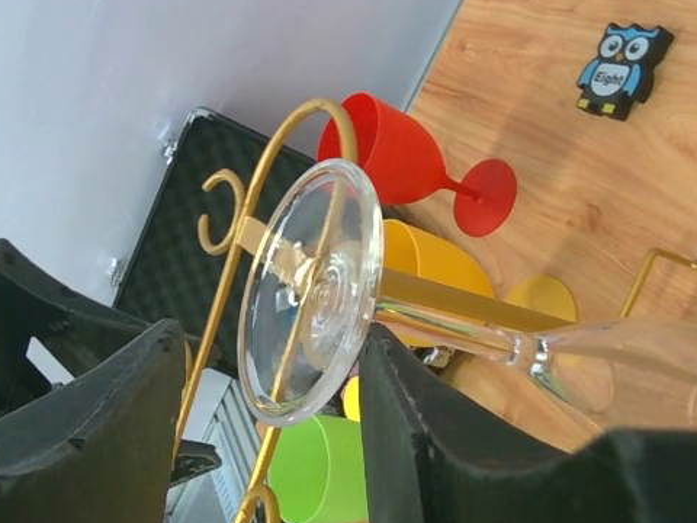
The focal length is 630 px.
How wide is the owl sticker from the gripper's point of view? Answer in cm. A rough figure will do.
Maybe 5 cm.
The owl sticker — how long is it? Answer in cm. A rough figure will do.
I'd guess 7 cm.
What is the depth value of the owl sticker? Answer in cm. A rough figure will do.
Approximately 47 cm.
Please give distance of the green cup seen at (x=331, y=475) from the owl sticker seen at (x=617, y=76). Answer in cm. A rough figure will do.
I get 37 cm.
